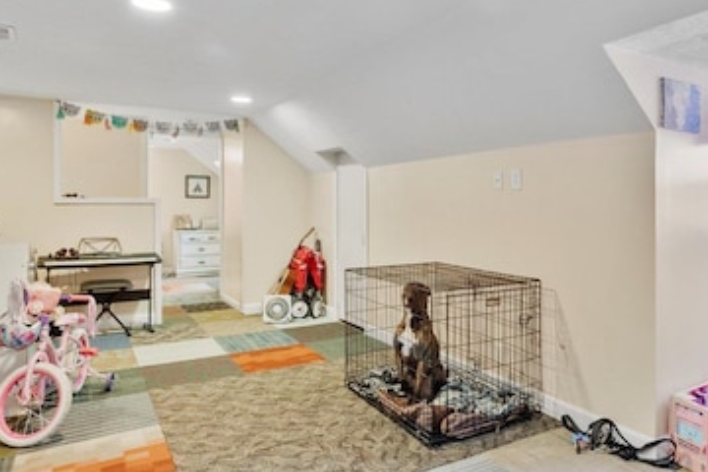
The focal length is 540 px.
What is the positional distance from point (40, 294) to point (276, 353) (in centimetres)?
202

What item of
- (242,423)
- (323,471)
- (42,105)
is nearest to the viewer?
(323,471)

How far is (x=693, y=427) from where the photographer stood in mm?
2579

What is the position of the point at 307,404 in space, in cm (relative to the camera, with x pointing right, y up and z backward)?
(-28, -113, -382)

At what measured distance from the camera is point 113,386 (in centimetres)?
438

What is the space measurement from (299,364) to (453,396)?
1571 mm

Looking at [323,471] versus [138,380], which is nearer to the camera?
[323,471]

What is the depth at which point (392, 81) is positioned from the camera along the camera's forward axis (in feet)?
12.8

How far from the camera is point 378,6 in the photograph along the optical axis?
2800mm

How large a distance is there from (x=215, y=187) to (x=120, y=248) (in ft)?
12.5

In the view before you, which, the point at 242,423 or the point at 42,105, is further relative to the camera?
the point at 42,105

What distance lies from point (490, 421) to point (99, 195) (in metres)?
5.22

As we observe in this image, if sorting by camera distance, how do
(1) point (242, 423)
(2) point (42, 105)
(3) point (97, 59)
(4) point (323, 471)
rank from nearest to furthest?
(4) point (323, 471), (1) point (242, 423), (3) point (97, 59), (2) point (42, 105)

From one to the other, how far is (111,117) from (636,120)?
18.0 feet

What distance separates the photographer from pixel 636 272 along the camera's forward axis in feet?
9.18

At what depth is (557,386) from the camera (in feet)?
11.0

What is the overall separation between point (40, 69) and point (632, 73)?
14.5 ft

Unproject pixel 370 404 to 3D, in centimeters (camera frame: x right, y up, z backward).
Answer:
(14, -113, -375)

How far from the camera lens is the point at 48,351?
376cm

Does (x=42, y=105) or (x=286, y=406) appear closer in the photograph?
(x=286, y=406)

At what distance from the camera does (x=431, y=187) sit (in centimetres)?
457

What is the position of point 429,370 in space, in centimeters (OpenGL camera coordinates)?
(50, -85, -344)

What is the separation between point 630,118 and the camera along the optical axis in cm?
270
